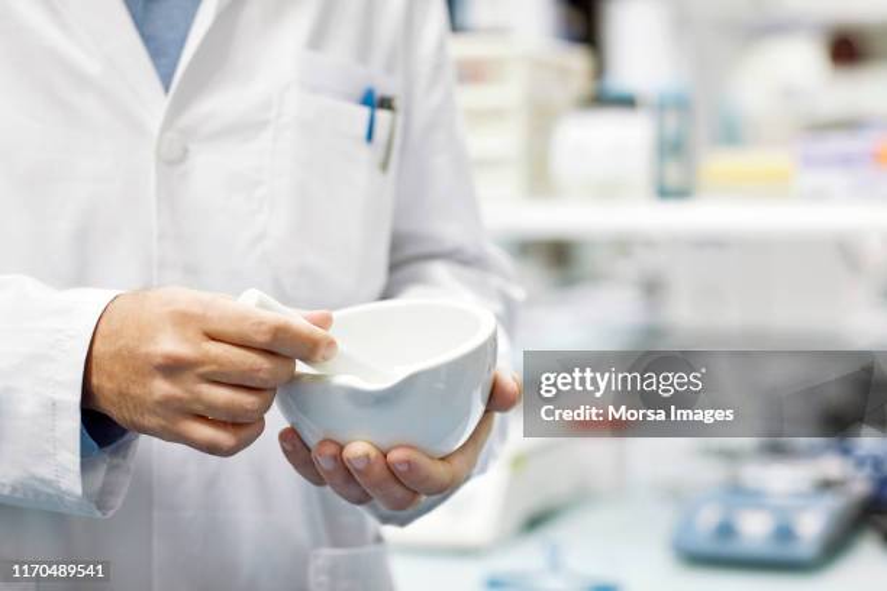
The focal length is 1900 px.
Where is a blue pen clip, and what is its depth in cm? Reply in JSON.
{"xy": [371, 107], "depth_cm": 149.8}
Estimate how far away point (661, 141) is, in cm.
235.5
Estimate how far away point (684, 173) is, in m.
2.35
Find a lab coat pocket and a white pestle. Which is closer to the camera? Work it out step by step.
Lab coat pocket: pixel (329, 200), depth ~ 146.9 cm
White pestle: pixel (335, 362), depth ~ 127.5 cm
Depths: 127.5 < 146.9
Answer: white pestle
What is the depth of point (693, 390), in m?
1.35
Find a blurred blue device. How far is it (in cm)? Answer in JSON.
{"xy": [768, 526], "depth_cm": 189.1}
